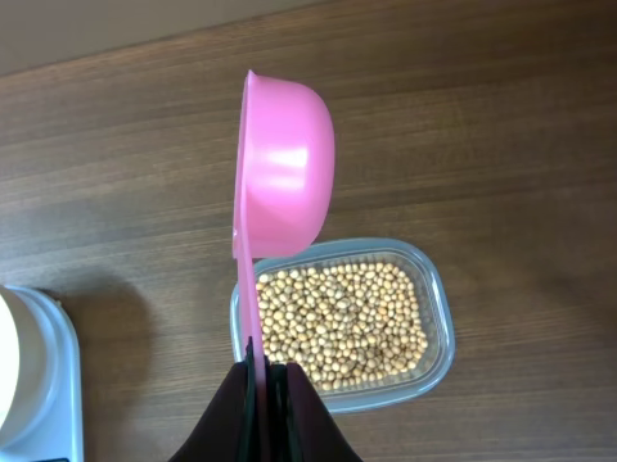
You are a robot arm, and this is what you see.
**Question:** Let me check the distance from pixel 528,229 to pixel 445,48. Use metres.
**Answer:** 0.203 m

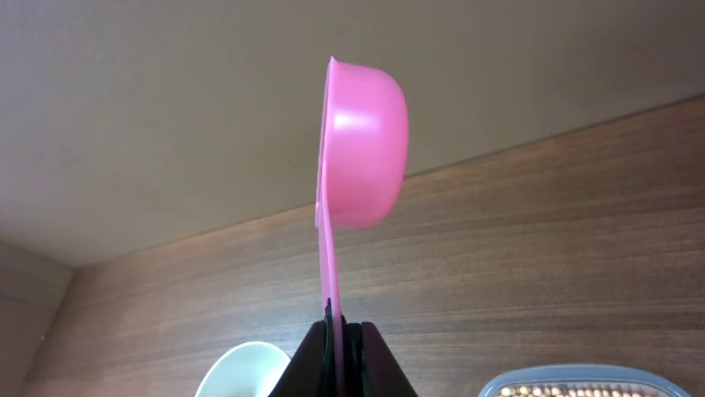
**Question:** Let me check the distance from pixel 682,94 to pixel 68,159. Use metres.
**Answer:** 0.829 m

